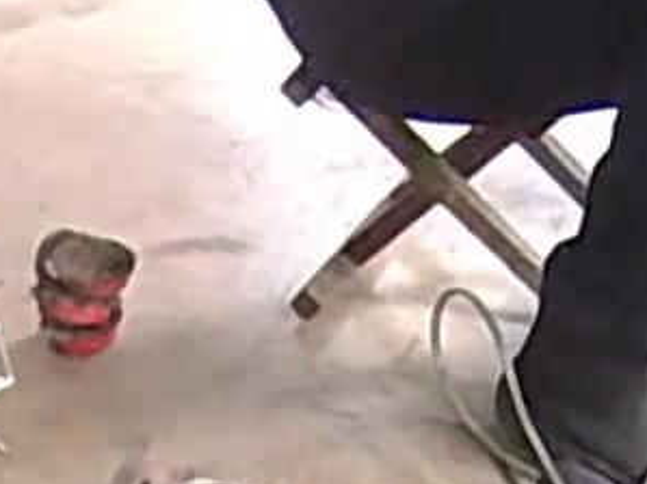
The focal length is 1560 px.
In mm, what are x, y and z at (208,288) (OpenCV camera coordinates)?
(-109, 45, 1524)

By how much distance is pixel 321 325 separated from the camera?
1.427 m

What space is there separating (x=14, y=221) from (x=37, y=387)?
1.149 feet

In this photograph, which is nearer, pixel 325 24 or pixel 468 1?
pixel 468 1

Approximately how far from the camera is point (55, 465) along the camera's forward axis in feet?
4.260

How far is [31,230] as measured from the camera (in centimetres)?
171.1

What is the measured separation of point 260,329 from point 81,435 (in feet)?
0.655

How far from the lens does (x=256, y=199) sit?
166.7cm

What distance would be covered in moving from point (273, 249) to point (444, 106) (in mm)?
388

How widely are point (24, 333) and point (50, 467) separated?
167 mm

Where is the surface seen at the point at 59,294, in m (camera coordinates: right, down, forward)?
(-0.228, 0.047, 1.393)

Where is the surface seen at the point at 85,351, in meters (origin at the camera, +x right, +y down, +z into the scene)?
(-0.211, 0.098, 1.425)

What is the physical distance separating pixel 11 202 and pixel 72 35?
1.506 ft

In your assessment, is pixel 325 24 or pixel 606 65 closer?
pixel 606 65

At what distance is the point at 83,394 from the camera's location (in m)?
1.399

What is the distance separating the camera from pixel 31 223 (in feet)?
5.642

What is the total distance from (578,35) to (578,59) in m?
0.023

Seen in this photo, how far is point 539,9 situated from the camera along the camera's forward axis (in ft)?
3.589

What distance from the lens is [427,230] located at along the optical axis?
4.653 feet

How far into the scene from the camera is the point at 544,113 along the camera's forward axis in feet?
3.832
